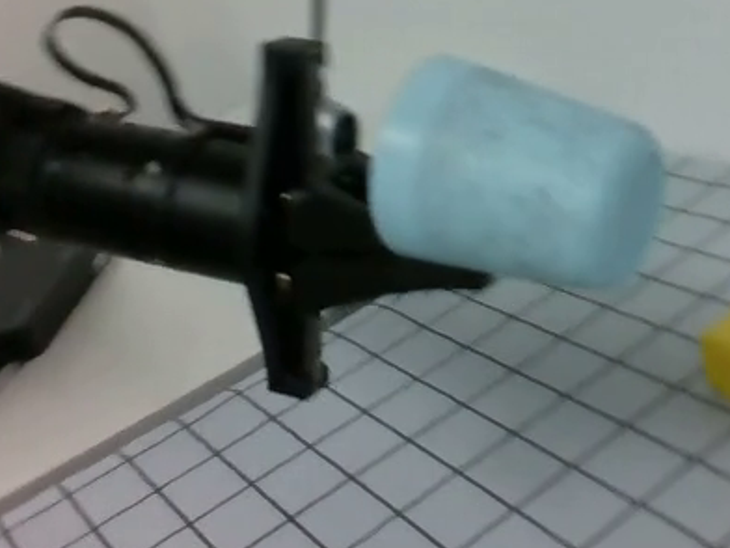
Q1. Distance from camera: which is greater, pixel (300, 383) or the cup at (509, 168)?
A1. pixel (300, 383)

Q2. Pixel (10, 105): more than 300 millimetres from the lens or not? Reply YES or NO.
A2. YES

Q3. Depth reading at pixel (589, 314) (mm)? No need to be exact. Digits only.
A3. 639

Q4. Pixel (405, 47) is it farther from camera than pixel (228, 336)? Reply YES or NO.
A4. YES

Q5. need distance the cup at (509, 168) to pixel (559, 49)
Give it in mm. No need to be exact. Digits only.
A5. 500

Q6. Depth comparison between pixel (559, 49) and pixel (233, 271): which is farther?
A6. pixel (559, 49)

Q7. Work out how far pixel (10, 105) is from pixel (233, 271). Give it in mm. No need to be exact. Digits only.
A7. 112

